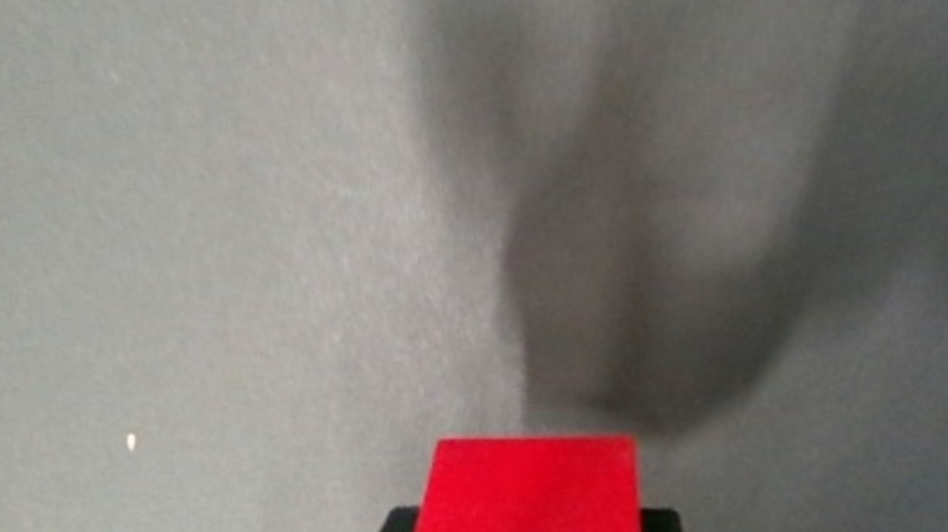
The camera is 15 cm above the work surface.
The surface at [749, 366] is 0 cm above the work surface.
